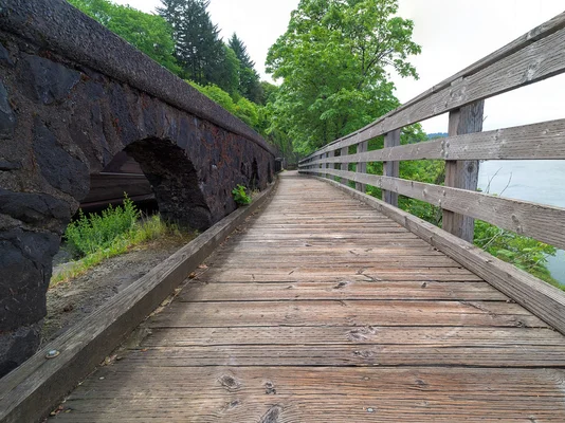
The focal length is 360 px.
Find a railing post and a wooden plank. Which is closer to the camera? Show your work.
Railing post: at (462, 167), depth ≈ 213.5 cm
Wooden plank: at (363, 355), depth ≈ 126.4 cm
Depths: 126.4 < 213.5
Closer: wooden plank
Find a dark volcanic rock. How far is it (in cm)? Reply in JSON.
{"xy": [57, 158], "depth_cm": 130.6}
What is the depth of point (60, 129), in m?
1.314
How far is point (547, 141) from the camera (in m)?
1.447
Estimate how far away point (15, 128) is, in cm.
116.8
